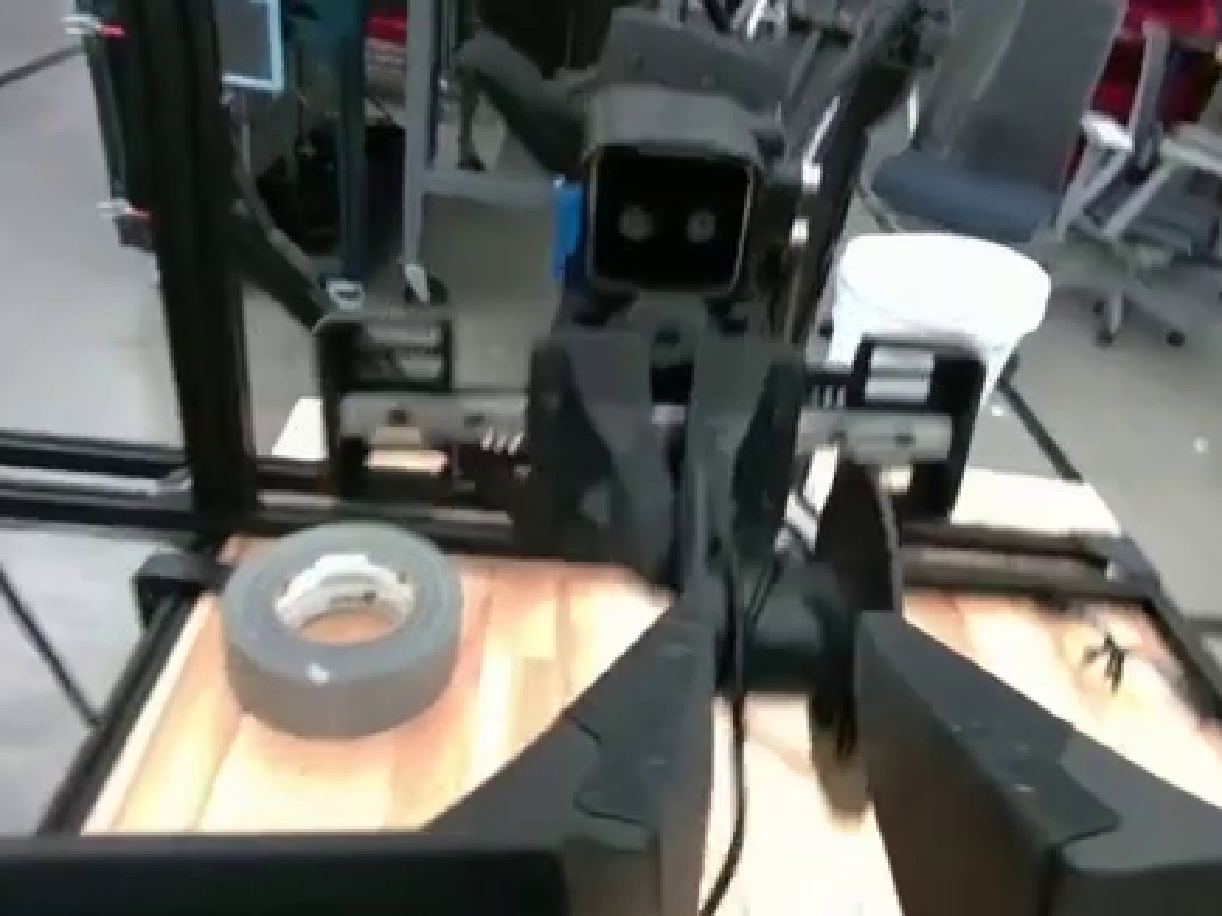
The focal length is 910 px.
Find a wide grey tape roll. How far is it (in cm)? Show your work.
Pixel: (327, 689)
Edge pixels: (226, 630), (459, 630)
Size in pixels = 459 - 226 = 233 px
True size ~ 12.7 cm
Distance from the camera = focal length * true size / size in pixels = 910 * 12.7 / 233 = 49.6 cm
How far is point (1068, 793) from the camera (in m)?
0.06
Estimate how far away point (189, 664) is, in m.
0.54
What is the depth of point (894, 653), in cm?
9.1
